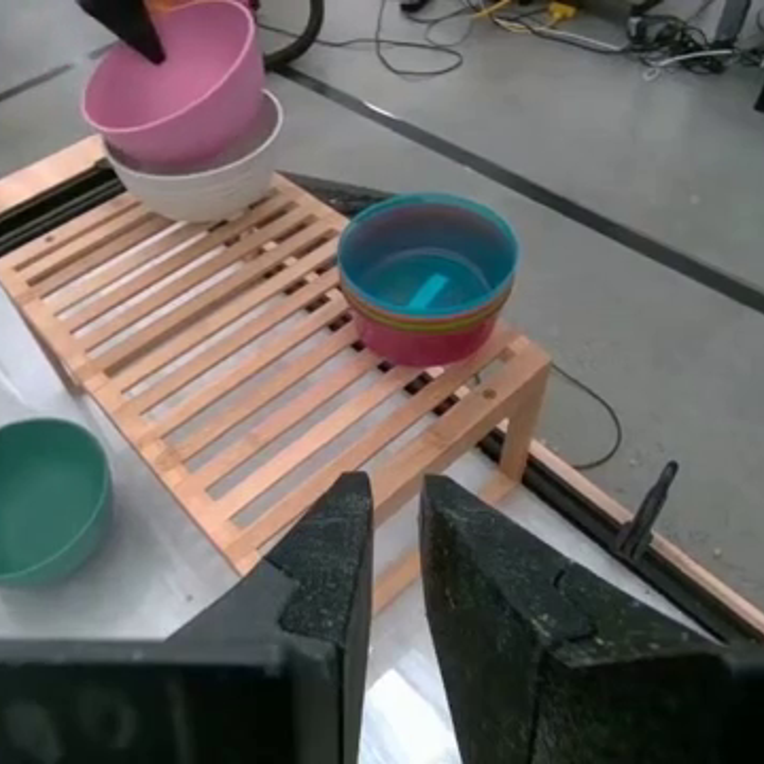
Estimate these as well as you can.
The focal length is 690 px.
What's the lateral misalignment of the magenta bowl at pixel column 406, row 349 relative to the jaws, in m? That's 0.038 m to the right.
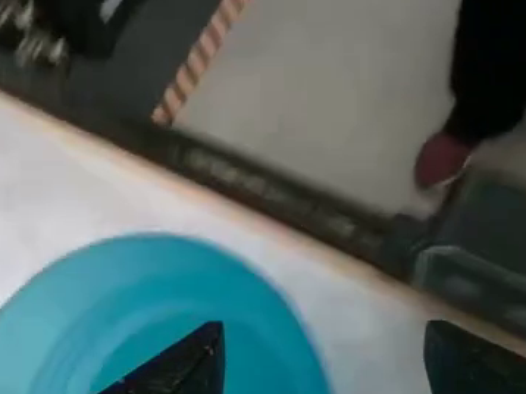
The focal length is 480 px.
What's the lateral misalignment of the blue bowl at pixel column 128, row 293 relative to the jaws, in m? That's 0.075 m to the left.
